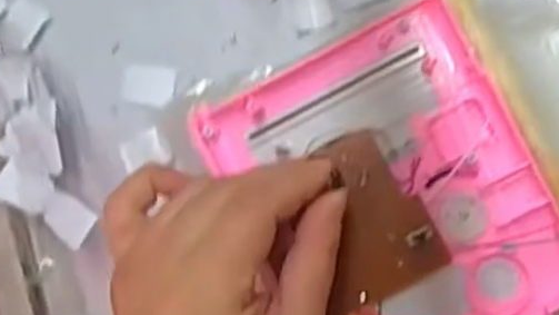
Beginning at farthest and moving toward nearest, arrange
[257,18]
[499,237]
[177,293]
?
[257,18] > [499,237] > [177,293]

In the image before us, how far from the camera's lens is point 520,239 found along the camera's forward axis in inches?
12.64

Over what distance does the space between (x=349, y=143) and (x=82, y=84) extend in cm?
15.2

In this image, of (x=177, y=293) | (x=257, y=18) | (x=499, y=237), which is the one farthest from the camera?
(x=257, y=18)

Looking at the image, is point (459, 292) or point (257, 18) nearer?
point (459, 292)

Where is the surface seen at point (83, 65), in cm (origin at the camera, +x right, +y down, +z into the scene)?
(-9.9, -4.8, 40.0)

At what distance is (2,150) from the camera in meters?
0.39

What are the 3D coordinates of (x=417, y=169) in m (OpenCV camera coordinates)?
(0.065, 0.006, 0.334)

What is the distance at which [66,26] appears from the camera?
402 millimetres

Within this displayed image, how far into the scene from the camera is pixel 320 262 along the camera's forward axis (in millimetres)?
289

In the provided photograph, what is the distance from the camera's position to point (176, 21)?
389mm

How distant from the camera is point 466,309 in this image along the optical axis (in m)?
0.33

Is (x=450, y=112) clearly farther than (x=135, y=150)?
No

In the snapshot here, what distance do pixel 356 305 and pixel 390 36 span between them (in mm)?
127

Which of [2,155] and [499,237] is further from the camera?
[2,155]

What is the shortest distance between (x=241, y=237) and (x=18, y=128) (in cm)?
17.1

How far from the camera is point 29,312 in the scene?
16.09 inches

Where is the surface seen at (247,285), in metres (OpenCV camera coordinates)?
(-0.011, 0.046, 0.265)

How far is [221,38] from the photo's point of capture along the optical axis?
1.265 feet

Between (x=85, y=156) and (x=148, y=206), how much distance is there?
0.10 meters

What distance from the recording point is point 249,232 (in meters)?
0.27

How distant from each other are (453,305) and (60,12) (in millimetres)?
252

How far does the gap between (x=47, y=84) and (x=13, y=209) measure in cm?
6.8
